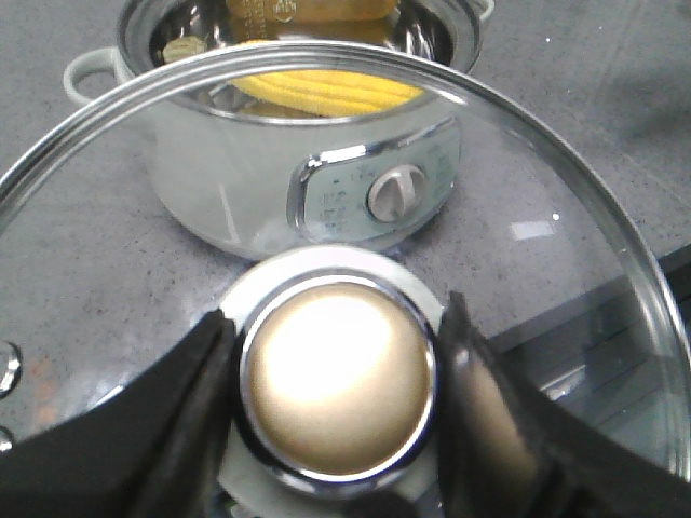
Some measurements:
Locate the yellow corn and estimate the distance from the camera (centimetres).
x=324, y=92, 37.1 cm
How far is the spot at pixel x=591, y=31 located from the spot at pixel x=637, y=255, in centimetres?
roughly 56.1 cm
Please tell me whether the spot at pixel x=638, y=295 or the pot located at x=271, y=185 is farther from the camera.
the pot located at x=271, y=185
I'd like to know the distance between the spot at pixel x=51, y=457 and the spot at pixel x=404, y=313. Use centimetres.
roughly 6.8 cm
